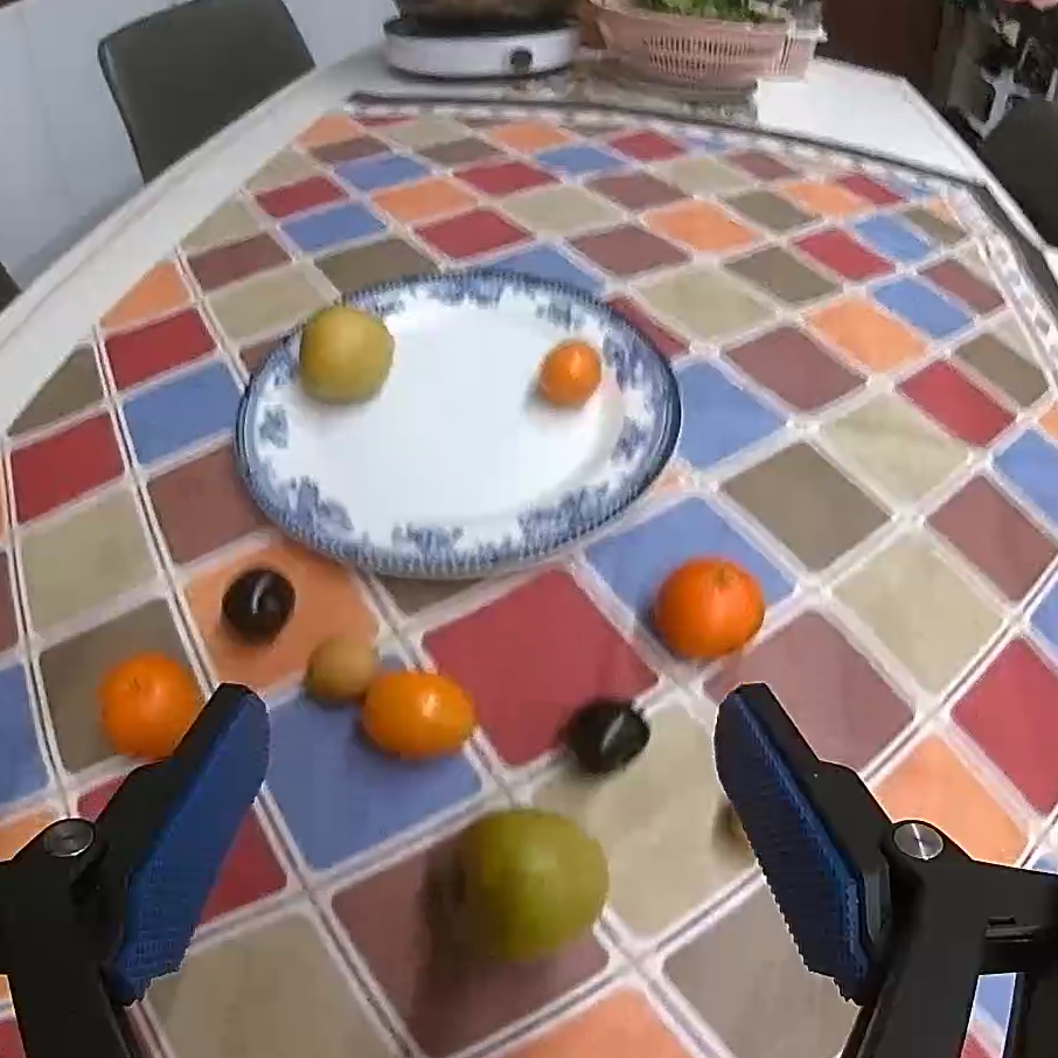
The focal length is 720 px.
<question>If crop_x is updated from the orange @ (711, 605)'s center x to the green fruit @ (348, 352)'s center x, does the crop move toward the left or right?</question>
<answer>Left.</answer>
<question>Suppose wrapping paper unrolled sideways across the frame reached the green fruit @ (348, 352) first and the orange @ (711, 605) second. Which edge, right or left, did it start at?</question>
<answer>Left.</answer>
